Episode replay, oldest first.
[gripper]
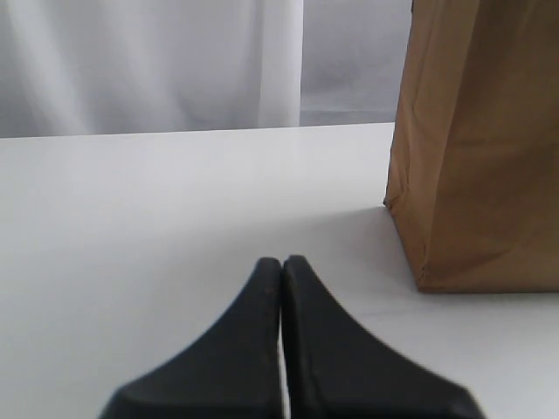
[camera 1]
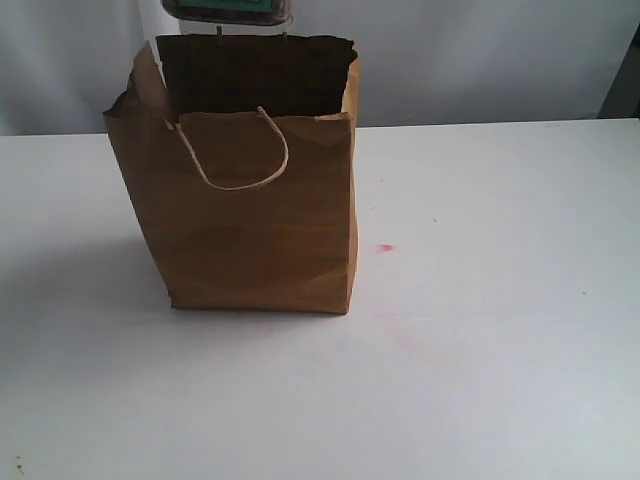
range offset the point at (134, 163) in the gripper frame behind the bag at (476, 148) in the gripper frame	11 inches
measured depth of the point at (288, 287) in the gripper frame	4 inches
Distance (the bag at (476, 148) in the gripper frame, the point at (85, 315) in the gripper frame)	13 inches
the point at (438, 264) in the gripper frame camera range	13 inches
